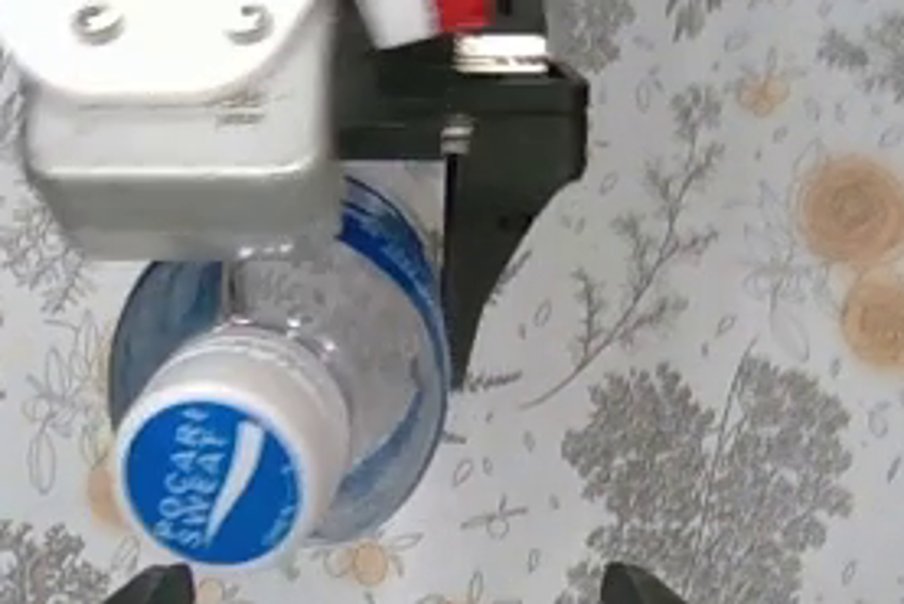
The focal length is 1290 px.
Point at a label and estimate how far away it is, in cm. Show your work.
Position in the image: (213, 484)
Edge pixels: (130, 442), (291, 522)
Apparent size = √((291 - 130)² + (522 - 442)²) = 180 px
Actual size ≈ 2.4 cm
Distance = focal length × actual size / apparent size = 1290 × 2.4 / 180 = 17.2 cm
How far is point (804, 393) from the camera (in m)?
0.411
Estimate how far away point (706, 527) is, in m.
0.400
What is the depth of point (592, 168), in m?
0.436
